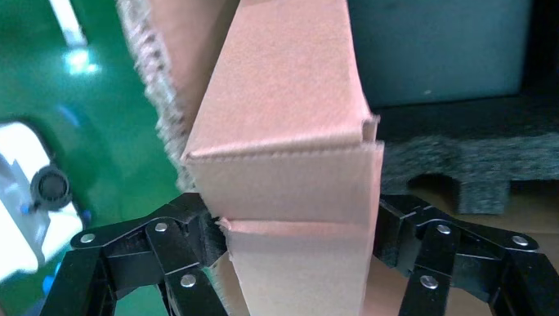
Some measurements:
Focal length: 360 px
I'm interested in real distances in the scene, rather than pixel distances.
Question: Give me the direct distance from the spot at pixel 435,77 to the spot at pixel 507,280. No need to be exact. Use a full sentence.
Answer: The straight-line distance between the spot at pixel 435,77 and the spot at pixel 507,280 is 30 centimetres.

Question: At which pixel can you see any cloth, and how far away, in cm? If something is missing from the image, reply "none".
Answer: none

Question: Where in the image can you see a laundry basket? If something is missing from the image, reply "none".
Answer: none

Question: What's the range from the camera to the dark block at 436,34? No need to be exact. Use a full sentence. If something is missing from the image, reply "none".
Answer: The dark block at 436,34 lies at roughly 35 centimetres from the camera.

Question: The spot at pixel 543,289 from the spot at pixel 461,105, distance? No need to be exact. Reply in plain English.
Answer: Straight-line distance, the spot at pixel 543,289 to the spot at pixel 461,105: 30 centimetres.

